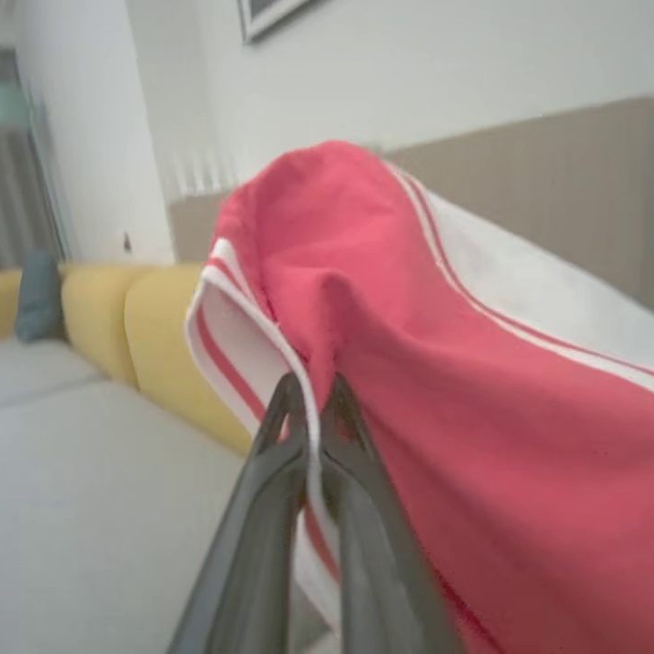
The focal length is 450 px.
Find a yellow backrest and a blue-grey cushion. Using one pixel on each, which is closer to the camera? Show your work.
Yellow backrest: at (174, 384), depth ≈ 119.4 cm
Blue-grey cushion: at (41, 307), depth ≈ 204.5 cm
Compare the depths: 119.4 < 204.5
Answer: yellow backrest
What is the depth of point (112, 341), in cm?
155.1
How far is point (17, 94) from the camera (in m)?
2.49
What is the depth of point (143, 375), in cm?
140.3
